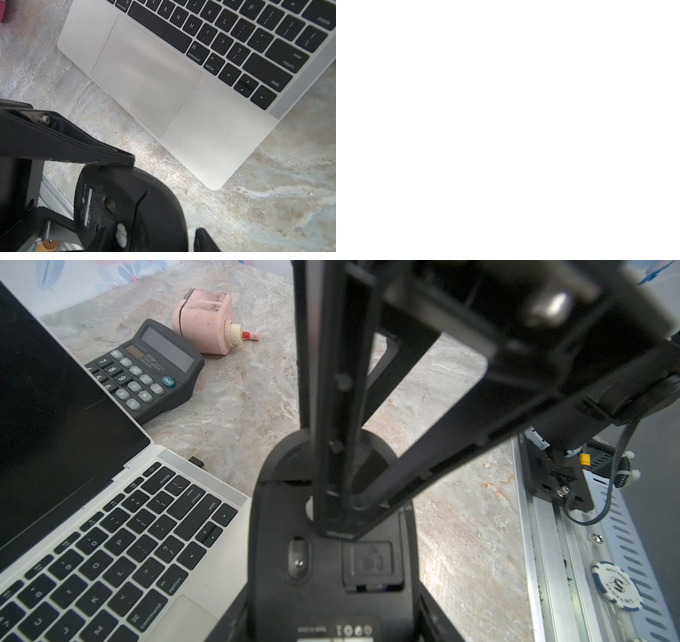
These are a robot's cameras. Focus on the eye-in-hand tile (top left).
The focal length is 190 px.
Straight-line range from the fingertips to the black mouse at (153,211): 21 mm.
